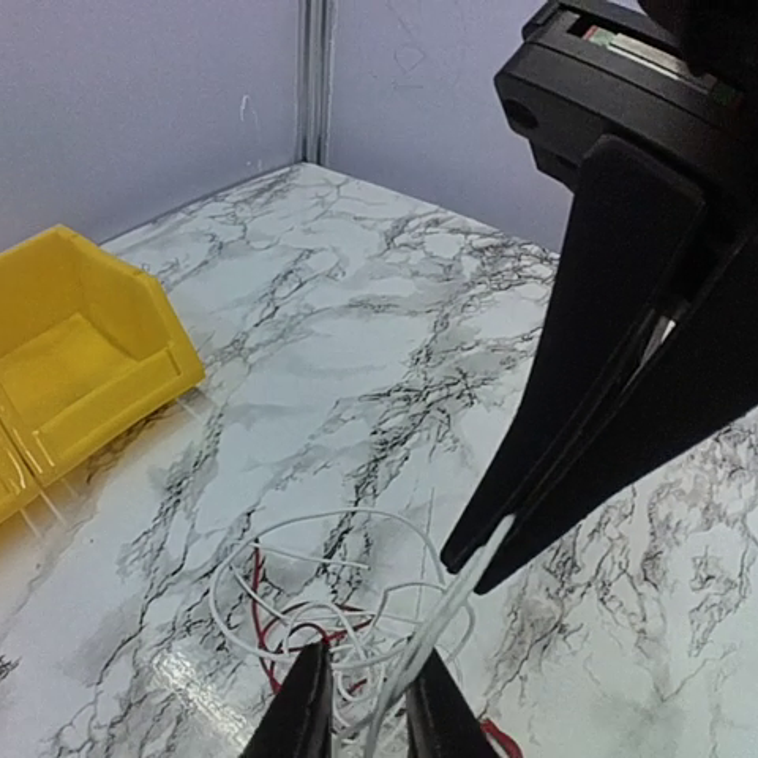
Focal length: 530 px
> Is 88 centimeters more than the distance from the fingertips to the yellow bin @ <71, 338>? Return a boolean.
True
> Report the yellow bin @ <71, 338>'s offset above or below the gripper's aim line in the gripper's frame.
Down by 3.0 centimeters
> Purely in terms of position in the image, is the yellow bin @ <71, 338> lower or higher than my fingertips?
Higher
